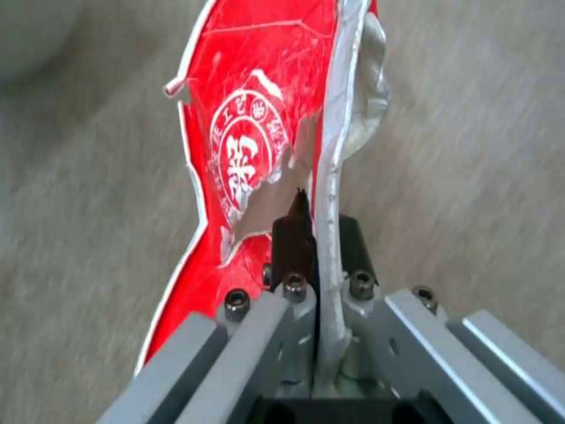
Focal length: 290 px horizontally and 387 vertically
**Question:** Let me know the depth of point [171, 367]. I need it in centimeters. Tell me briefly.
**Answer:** Point [171, 367] sits about 6.5 cm away.

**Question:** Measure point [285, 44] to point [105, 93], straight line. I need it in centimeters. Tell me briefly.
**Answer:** Around 24.6 cm, point to point.

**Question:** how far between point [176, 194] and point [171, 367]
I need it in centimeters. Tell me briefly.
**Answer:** About 19.2 cm, straight-line.

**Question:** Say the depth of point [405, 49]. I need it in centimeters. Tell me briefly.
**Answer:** Looks like 28.9 cm.

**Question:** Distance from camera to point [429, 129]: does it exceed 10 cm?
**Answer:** Yes.

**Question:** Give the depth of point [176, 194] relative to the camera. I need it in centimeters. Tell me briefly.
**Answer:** Roughly 24.2 cm from the viewpoint.

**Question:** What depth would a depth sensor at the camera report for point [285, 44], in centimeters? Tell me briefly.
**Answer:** Point [285, 44] sits about 13.9 cm away.

